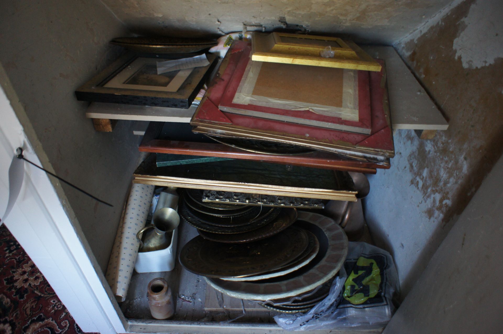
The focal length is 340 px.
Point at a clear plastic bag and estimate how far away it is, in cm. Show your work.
Position in the image: (353, 294)
Edge pixels: (287, 329), (394, 265)
Apparent size = sqrt((394 - 287)**2 + (329 - 265)**2) = 125 px
Actual size ~ 31.5 cm
Distance = focal length * actual size / apparent size = 340 * 31.5 / 125 = 85.7 cm
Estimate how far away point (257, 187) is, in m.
0.835
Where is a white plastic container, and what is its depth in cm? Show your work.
Position in the image: (158, 258)
Edge pixels: (136, 271), (176, 246)
Apparent size = sqrt((176 - 136)**2 + (271 - 246)**2) = 47 px
Actual size ~ 13.0 cm
Distance = focal length * actual size / apparent size = 340 * 13.0 / 47 = 94.0 cm
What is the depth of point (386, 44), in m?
0.959
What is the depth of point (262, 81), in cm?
73.3
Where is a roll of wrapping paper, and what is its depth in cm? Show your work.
Position in the image: (129, 239)
Edge pixels: (115, 298), (143, 184)
Apparent size = sqrt((143 - 115)**2 + (298 - 184)**2) = 117 px
Actual size ~ 30.9 cm
Distance = focal length * actual size / apparent size = 340 * 30.9 / 117 = 89.8 cm
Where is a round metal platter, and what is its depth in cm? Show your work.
Position in the image: (299, 276)
Edge pixels: (231, 296), (347, 238)
Apparent size = sqrt((347 - 231)**2 + (296 - 238)**2) = 130 px
Actual size ~ 31.8 cm
Distance = focal length * actual size / apparent size = 340 * 31.8 / 130 = 83.2 cm
